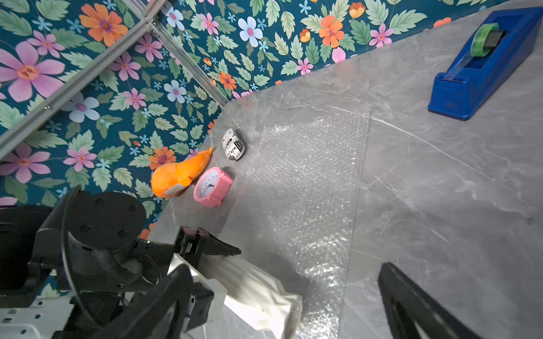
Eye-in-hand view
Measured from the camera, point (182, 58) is 80.6 cm away.
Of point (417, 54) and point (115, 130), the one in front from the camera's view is point (417, 54).
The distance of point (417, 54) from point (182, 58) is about 83.6 cm.
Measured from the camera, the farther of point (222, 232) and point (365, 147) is point (222, 232).
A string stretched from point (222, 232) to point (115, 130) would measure 54.0 cm.
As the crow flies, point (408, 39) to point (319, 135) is 30.7 cm.
